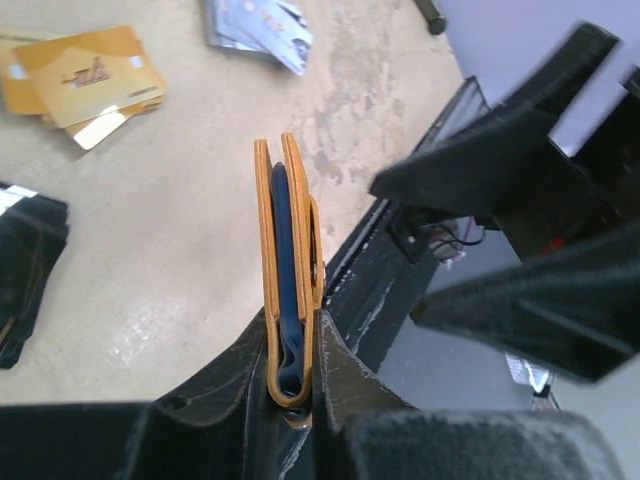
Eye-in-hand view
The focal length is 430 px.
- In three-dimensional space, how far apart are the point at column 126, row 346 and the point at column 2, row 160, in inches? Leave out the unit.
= 5.9
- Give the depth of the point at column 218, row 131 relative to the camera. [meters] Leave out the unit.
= 0.391
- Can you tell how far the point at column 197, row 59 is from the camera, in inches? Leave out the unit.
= 15.0
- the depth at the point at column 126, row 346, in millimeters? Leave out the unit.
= 317
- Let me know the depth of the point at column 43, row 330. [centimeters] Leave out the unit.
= 28.1
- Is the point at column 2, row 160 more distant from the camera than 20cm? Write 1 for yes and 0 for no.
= 1
